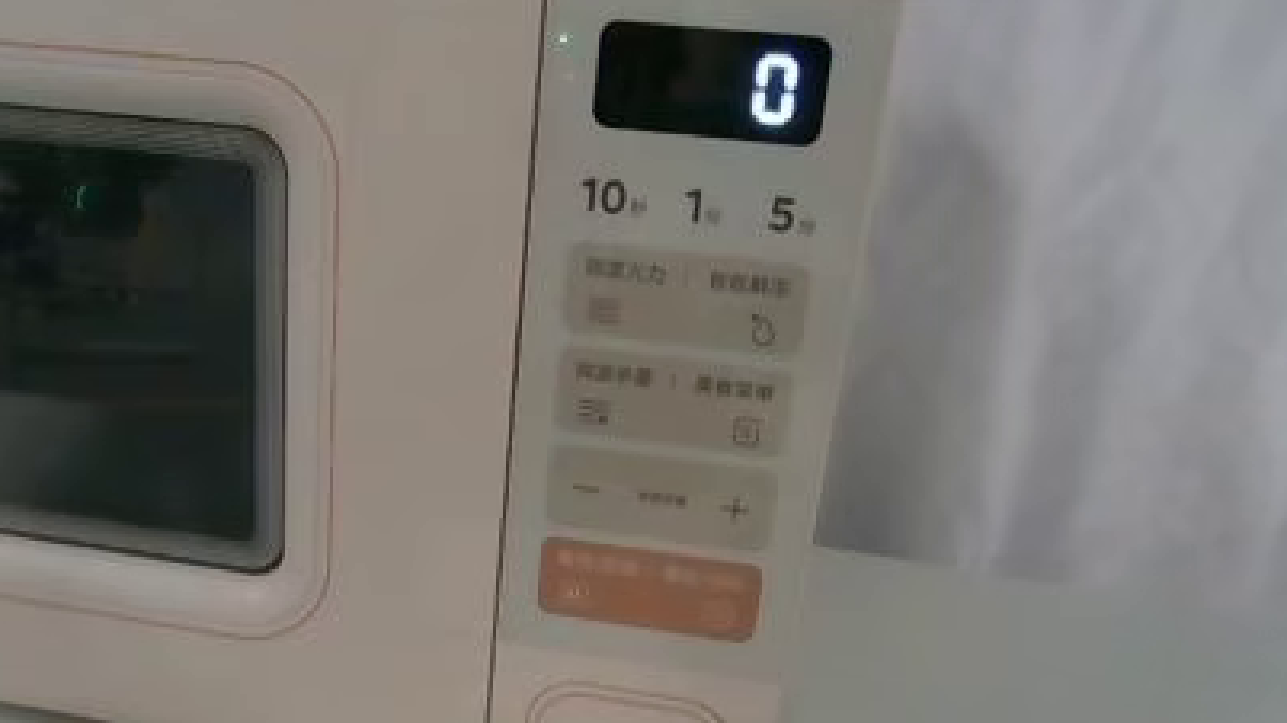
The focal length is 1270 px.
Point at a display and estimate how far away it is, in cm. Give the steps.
Pixel: (728, 84)
Endpoints: (600, 73), (823, 93)
Size in pixels = √((823 - 600)² + (93 - 73)²) = 224 px
True size ≈ 5.1 cm
Depth = focal length × true size / size in pixels = 1270 × 5.1 / 224 = 28.9 cm
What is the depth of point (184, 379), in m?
0.353
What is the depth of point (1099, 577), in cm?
65.4
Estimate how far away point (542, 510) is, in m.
0.337
